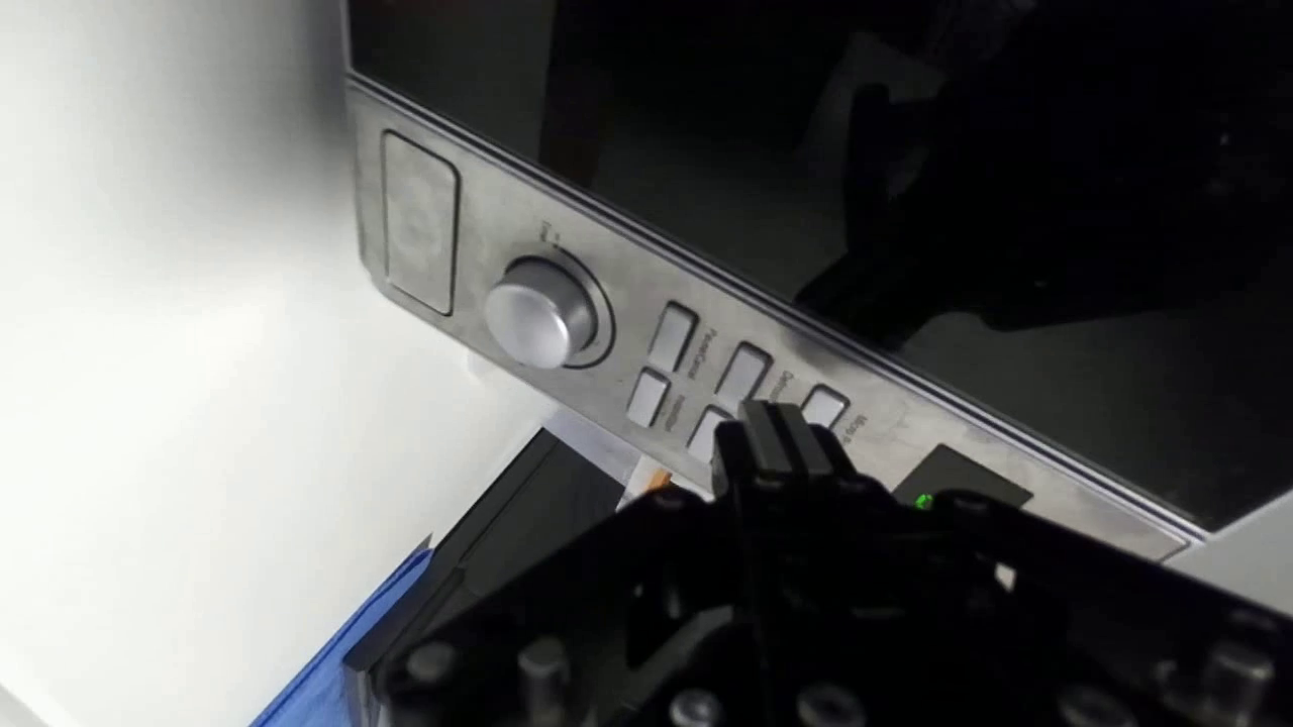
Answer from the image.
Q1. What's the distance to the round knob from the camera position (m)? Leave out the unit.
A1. 0.202

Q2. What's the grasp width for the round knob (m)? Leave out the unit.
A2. 0.029

